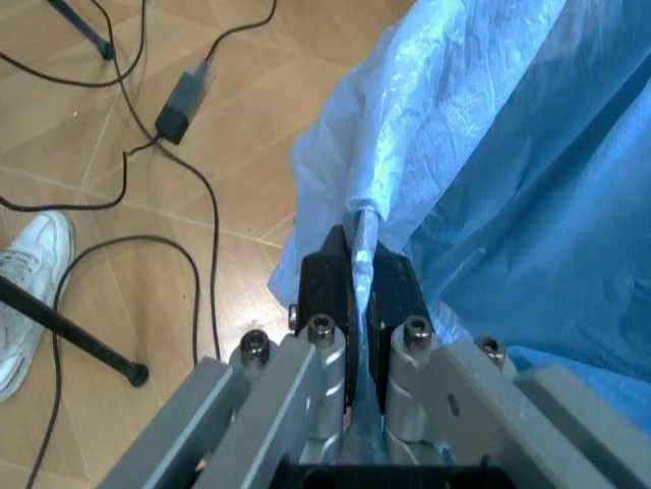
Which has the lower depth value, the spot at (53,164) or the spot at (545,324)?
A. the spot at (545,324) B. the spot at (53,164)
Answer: A
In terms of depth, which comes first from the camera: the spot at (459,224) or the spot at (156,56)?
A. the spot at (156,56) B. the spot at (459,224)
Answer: B
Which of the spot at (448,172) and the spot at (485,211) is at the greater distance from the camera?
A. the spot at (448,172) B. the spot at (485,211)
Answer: B
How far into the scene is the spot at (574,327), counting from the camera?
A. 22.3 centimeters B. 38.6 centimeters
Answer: A
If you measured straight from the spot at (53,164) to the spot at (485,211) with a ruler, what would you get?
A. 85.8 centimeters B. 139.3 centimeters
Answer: A
